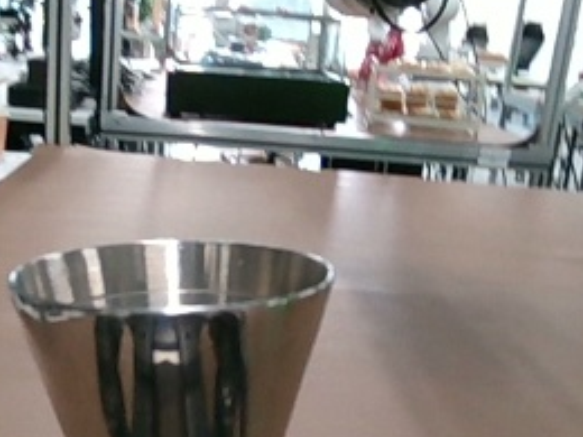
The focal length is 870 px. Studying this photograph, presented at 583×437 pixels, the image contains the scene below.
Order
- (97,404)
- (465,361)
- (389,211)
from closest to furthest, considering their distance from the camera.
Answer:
1. (97,404)
2. (465,361)
3. (389,211)

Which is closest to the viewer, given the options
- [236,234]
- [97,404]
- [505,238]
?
[97,404]

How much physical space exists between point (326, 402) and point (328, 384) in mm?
36

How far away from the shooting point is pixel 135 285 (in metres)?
0.15

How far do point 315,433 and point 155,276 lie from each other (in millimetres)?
489

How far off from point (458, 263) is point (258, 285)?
3.282 feet

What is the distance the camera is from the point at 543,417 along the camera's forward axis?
0.68 metres

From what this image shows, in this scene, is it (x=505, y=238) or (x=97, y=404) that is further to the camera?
(x=505, y=238)

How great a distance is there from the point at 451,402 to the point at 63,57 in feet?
3.74

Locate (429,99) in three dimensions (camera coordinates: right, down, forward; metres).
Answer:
(0.391, -0.335, 2.565)

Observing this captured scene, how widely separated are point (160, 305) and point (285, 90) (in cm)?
218.2

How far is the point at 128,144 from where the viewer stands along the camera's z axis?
2234mm

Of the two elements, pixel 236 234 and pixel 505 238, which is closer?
pixel 236 234

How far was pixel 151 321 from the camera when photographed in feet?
0.35

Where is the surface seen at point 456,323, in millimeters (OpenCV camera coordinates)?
(166, 108, 885)

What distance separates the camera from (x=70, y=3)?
5.160ft

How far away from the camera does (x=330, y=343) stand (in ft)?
2.59

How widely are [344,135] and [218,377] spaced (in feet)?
7.15

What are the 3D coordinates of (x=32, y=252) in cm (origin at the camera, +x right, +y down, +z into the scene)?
(-29.5, 3.9, 97.5)

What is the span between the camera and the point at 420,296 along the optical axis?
96.1 centimetres

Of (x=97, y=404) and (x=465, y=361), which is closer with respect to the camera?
(x=97, y=404)

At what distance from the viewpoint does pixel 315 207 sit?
1.36 meters

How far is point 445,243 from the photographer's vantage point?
1.22 metres
